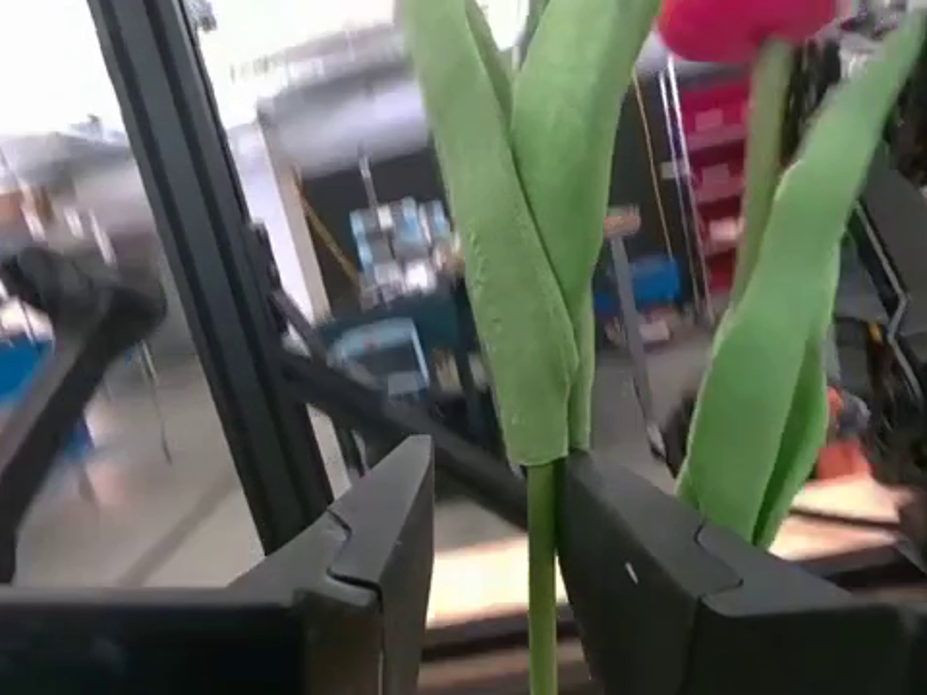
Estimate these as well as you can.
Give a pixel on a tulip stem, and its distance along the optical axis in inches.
545,562, 4 in
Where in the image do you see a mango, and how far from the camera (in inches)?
I don't see the mango anywhere in the frame.
